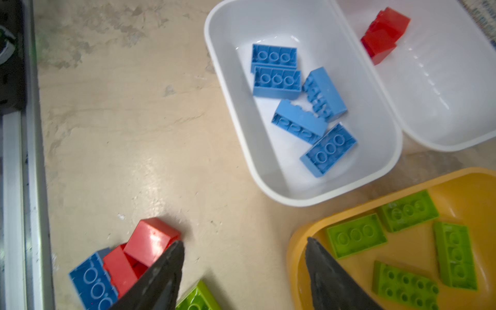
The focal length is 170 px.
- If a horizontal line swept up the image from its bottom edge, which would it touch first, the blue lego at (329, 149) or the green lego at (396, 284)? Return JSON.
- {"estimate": "the green lego"}
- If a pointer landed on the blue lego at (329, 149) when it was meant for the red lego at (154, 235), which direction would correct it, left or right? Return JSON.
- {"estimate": "left"}
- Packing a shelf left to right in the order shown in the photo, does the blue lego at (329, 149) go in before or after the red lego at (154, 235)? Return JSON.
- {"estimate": "after"}
